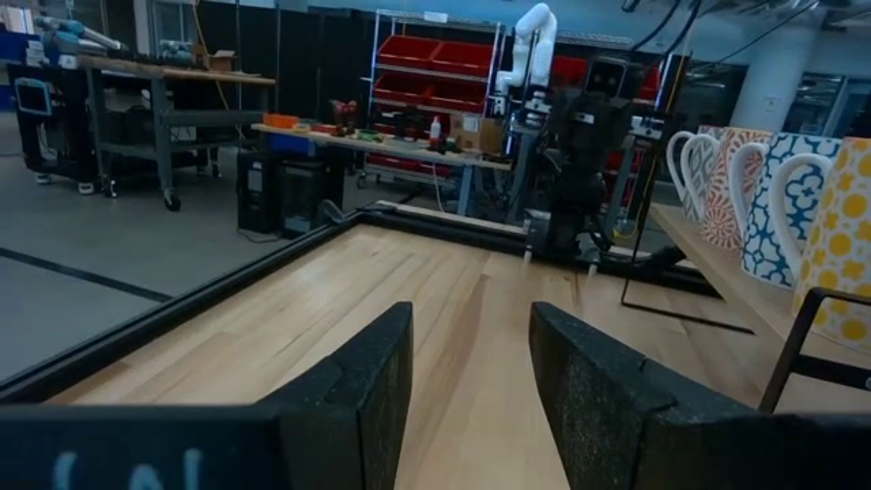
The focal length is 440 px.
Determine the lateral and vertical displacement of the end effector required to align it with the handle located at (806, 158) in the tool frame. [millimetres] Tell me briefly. 222 mm to the right and 16 mm up.
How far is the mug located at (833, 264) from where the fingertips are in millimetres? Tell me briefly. About 244 mm from the mug located at (833, 264).
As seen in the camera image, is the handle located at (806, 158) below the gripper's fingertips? No.
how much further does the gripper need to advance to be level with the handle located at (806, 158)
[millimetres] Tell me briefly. Estimated 184 mm.
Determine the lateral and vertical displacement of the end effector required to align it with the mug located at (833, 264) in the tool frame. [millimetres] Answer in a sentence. It's 206 mm to the right and 34 mm down.
